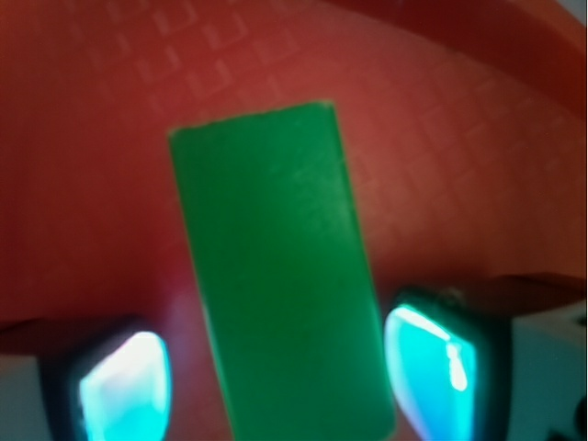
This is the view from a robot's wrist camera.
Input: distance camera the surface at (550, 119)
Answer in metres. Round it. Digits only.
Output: 0.07
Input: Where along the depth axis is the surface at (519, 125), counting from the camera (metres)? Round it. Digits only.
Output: 0.07
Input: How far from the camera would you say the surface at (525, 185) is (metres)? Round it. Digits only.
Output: 0.07
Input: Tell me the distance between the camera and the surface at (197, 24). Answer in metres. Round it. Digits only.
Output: 0.06
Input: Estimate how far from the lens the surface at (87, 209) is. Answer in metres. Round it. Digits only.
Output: 0.07
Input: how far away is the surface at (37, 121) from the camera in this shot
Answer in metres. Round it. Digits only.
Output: 0.06
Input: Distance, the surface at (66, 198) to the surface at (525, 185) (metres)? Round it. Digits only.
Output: 0.11
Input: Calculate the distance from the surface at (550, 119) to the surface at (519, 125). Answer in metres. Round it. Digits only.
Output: 0.01
